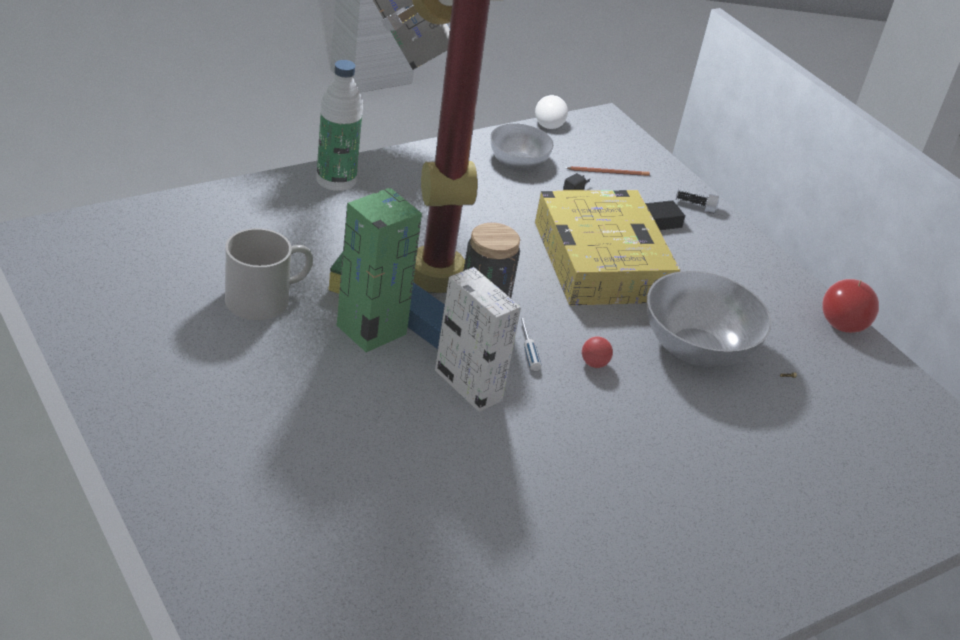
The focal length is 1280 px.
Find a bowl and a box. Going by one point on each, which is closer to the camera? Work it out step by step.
Bowl: at (520, 146), depth ≈ 214.2 cm
Box: at (378, 268), depth ≈ 161.9 cm
Compare the depths: 161.9 < 214.2
Answer: box
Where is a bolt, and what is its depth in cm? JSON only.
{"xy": [700, 200], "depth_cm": 207.4}
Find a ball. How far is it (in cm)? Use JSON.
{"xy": [551, 112], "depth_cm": 218.2}
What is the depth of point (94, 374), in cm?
160.3
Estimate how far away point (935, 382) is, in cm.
182.2
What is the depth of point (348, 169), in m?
1.97
